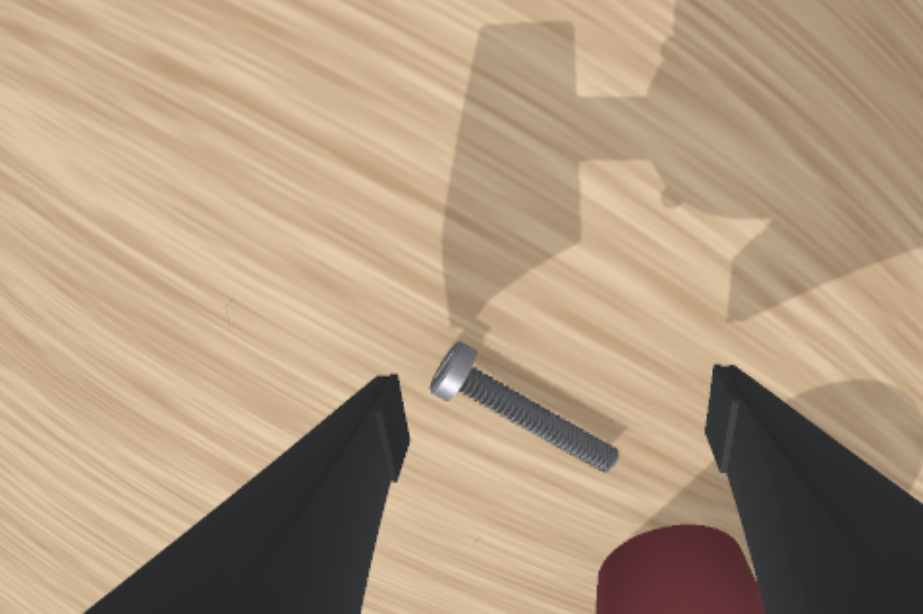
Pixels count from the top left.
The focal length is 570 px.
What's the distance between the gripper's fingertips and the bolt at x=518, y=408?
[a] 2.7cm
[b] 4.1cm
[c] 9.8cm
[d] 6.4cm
[a]
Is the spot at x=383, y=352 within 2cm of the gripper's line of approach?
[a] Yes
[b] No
[b]
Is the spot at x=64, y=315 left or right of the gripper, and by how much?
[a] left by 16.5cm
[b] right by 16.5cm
[a]
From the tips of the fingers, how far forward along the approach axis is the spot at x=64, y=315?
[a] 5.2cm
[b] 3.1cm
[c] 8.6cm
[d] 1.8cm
[b]
